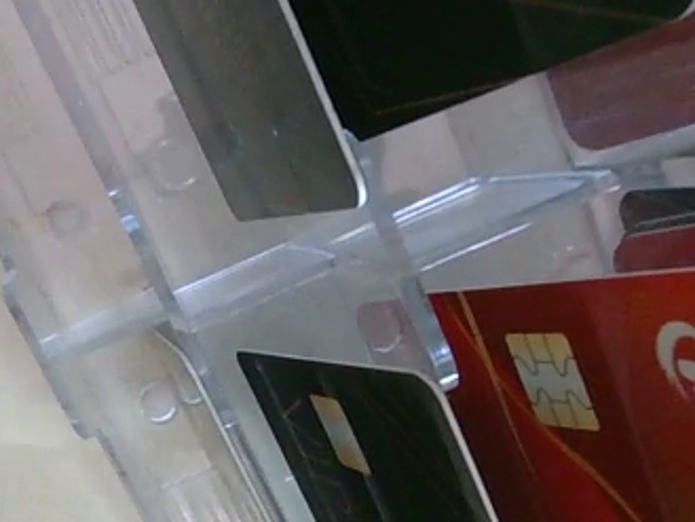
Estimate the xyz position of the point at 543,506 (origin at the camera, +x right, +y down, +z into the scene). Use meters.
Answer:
(0.023, 0.028, 0.095)

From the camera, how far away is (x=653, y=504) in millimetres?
79

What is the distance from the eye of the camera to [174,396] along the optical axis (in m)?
0.150

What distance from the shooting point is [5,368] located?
14.6 centimetres

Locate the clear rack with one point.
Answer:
[248, 275]

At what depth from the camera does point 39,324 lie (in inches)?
5.73

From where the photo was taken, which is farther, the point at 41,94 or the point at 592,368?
the point at 41,94

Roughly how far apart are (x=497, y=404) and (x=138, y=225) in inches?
2.99

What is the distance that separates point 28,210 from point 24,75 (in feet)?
0.074

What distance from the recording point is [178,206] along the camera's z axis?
5.63 inches

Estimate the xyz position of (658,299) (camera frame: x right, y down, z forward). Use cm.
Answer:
(2.6, 0.3, 7.1)

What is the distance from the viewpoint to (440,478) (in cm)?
8.5

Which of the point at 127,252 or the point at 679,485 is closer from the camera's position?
the point at 679,485

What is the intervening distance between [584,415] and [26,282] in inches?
4.02

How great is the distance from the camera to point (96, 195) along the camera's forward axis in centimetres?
14.3

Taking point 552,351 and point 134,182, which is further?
point 134,182

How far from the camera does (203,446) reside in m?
0.152
